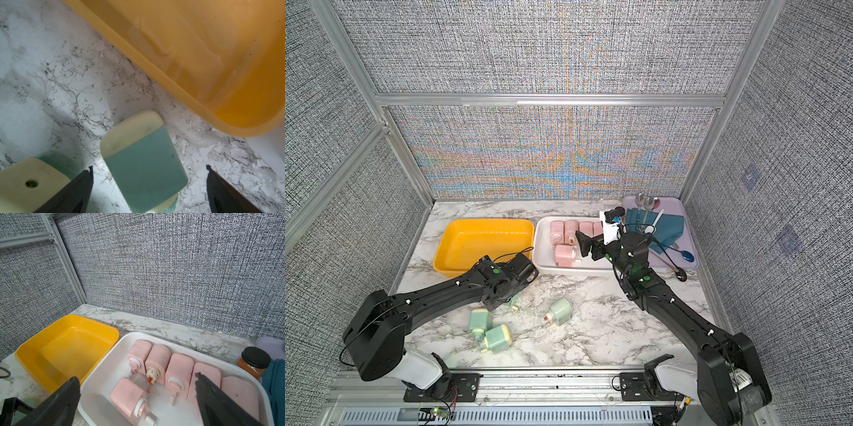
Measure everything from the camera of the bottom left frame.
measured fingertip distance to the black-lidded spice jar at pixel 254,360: 0.286 meters
